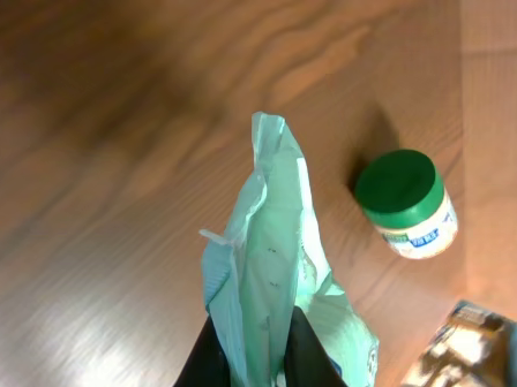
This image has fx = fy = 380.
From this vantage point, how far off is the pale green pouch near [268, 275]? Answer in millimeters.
about 86 mm
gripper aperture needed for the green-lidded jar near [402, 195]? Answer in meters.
about 0.061 m
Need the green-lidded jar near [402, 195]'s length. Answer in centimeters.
about 10.0 cm
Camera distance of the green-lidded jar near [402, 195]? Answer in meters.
about 0.297 m
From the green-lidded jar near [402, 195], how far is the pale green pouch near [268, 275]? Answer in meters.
about 0.243 m
